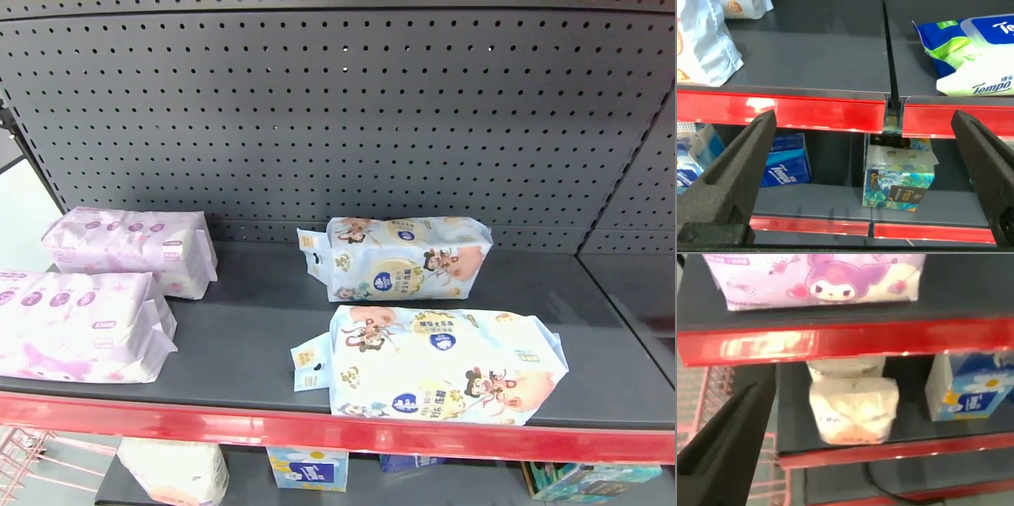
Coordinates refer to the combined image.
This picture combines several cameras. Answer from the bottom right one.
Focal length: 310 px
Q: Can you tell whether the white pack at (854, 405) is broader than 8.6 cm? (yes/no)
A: yes
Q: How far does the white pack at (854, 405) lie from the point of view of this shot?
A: 58.3 cm
